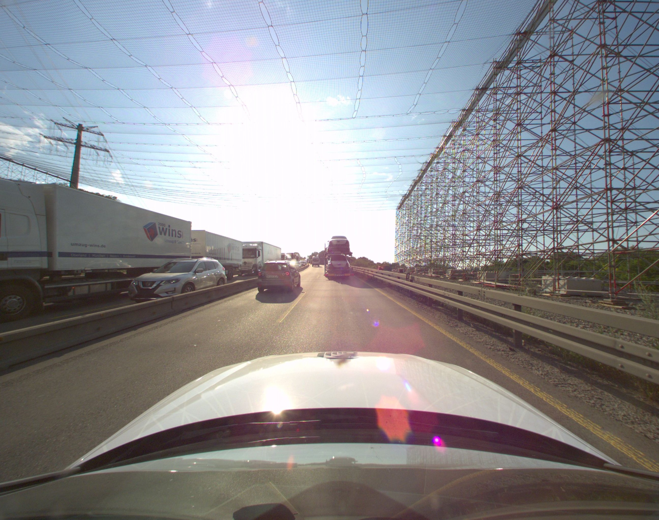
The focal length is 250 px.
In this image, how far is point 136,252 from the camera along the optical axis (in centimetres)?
1074

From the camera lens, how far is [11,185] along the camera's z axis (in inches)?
263

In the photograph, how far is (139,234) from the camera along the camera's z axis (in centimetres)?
1093

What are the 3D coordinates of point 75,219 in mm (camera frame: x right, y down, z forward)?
(-8581, -1283, 8172)

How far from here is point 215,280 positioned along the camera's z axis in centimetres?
1130

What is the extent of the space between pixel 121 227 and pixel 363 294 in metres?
10.4

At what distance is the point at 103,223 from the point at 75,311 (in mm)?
3300

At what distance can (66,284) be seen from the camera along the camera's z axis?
312 inches

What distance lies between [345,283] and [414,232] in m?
30.1

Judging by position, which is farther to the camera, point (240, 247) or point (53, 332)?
point (240, 247)

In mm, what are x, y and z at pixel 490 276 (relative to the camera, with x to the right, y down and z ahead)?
(12768, 1462, 20099)

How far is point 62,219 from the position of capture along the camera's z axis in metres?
7.77

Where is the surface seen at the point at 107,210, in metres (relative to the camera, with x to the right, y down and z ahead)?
(-8.61, -1.81, 9.36)

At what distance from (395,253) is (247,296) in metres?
56.5

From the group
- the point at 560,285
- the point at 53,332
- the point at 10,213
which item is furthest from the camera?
the point at 560,285

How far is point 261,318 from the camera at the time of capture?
664 centimetres

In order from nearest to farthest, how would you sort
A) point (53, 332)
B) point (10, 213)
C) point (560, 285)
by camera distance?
point (53, 332) < point (10, 213) < point (560, 285)

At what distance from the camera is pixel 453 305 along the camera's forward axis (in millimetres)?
6040

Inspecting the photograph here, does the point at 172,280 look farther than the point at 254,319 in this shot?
Yes

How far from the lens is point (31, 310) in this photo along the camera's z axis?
697cm

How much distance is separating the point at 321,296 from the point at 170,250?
342 inches

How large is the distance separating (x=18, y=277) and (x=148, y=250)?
4.85 meters
